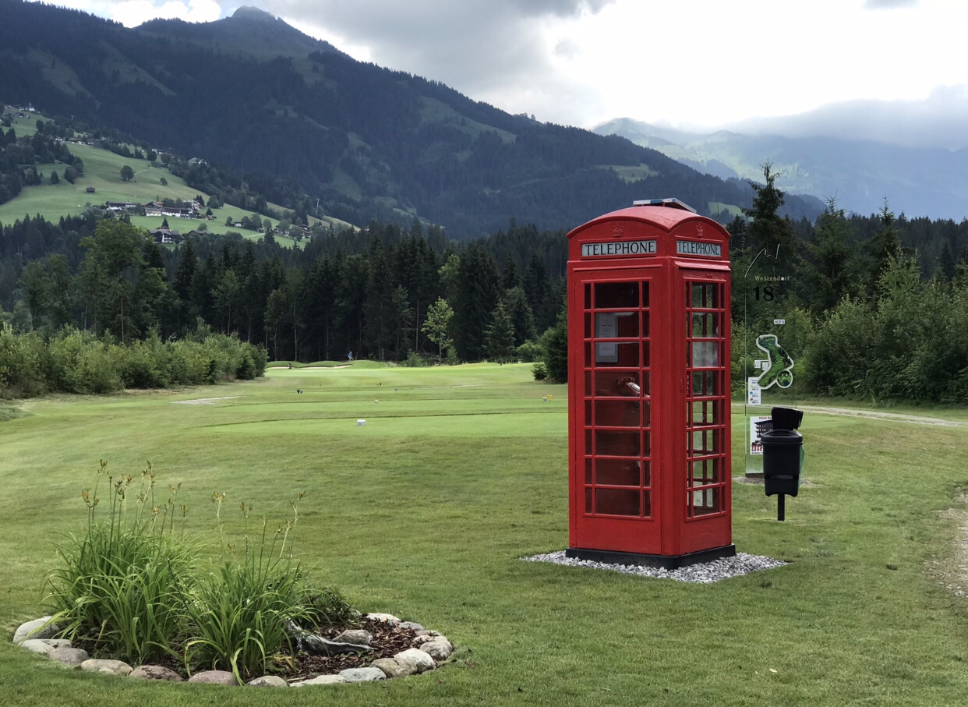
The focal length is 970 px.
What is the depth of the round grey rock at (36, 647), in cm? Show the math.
Endpoints: (19, 645), (54, 647)
Actual size ≈ 24.8 cm
Size in the image = √((54 − 19)² + (647 − 645)²) = 35 px
Distance = focal length × actual size / size in the image = 970 × 24.8 / 35 = 687.3 cm
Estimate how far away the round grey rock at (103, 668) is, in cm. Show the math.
Endpoints: (80, 664), (132, 668)
Actual size ≈ 34.7 cm
Size in the image = √((132 − 80)² + (668 − 664)²) = 52 px
Distance = focal length × actual size / size in the image = 970 × 34.7 / 52 = 647.3 cm
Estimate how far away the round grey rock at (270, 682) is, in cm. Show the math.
Endpoints: (247, 683), (288, 684)
Actual size ≈ 26.5 cm
Size in the image = √((288 − 247)² + (684 − 683)²) = 41 px
Distance = focal length × actual size / size in the image = 970 × 26.5 / 41 = 627.0 cm
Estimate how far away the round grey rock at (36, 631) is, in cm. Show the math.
Endpoints: (13, 635), (59, 627)
Actual size ≈ 34.3 cm
Size in the image = √((59 − 13)² + (635 − 627)²) = 47 px
Distance = focal length × actual size / size in the image = 970 × 34.3 / 47 = 707.9 cm
